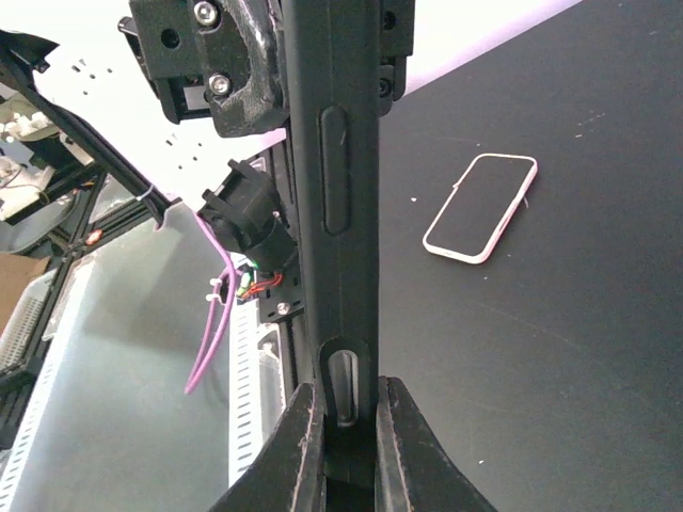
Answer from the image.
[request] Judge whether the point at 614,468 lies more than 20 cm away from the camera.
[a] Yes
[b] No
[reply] a
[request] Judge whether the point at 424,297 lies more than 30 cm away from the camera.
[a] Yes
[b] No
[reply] a
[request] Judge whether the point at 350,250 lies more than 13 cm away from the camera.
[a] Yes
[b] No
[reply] b
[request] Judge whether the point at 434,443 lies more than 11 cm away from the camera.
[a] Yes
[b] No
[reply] b
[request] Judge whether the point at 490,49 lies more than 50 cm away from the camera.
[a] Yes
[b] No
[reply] a
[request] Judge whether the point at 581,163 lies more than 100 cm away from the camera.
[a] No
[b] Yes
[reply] a
